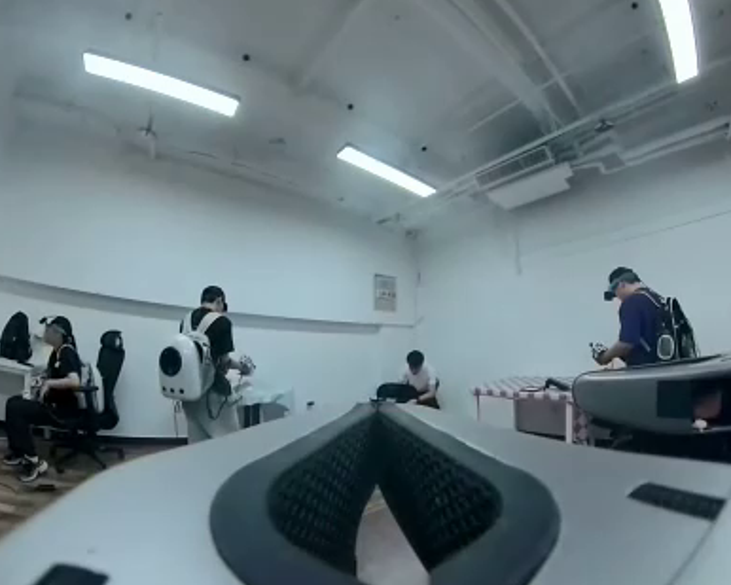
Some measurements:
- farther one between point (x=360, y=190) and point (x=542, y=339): point (x=360, y=190)
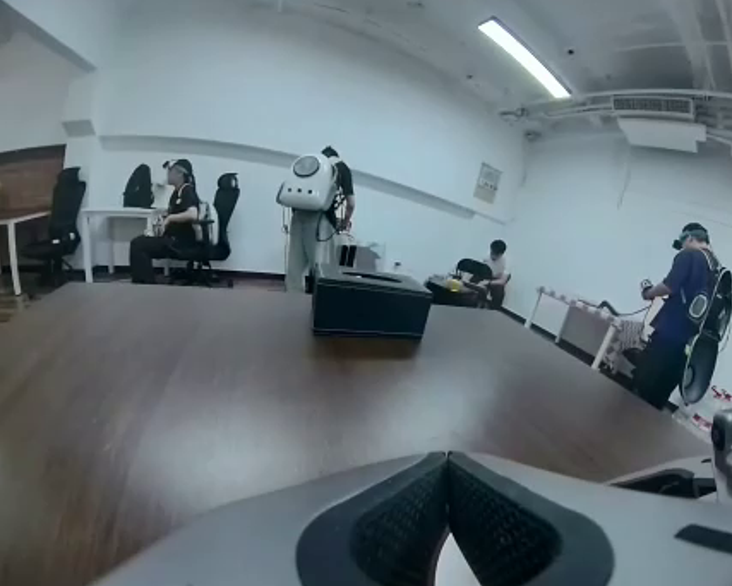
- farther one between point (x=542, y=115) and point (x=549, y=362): point (x=542, y=115)
